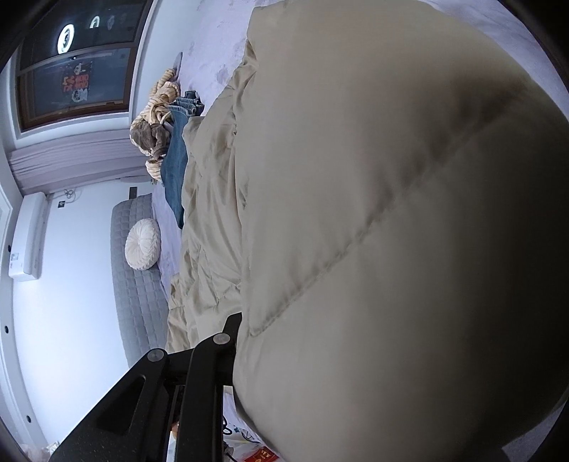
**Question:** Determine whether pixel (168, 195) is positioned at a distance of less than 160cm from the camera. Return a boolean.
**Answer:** True

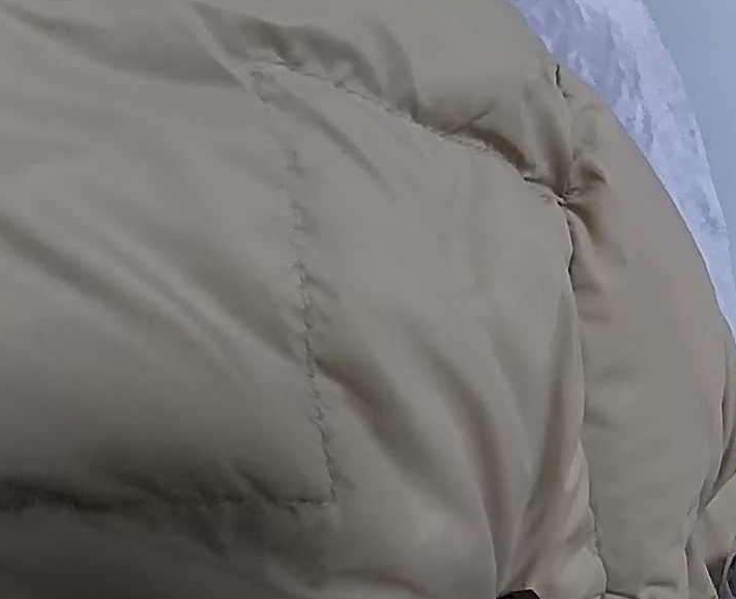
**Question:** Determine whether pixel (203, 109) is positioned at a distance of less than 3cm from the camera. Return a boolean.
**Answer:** False

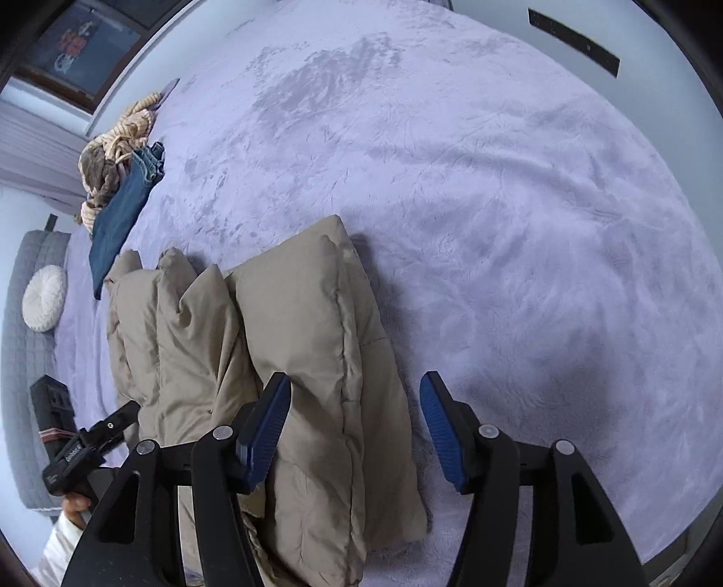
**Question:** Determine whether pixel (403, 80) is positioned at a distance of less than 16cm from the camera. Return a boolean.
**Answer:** False

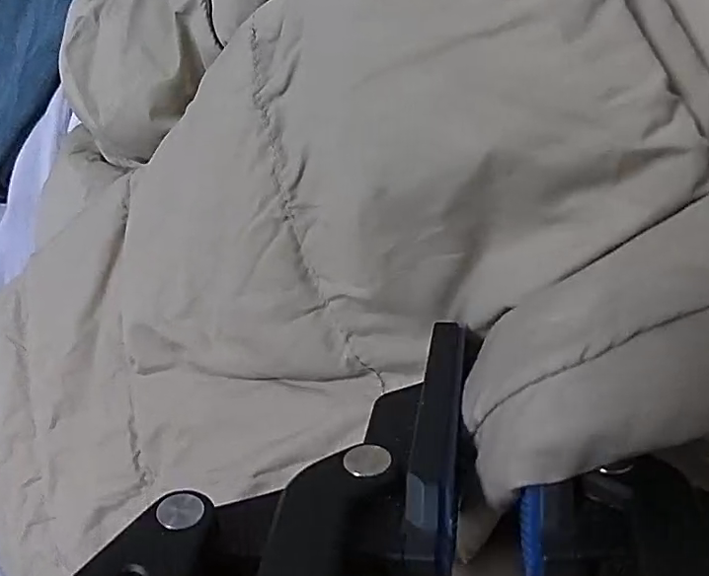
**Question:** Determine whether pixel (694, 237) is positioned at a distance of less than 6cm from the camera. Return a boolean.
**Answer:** False

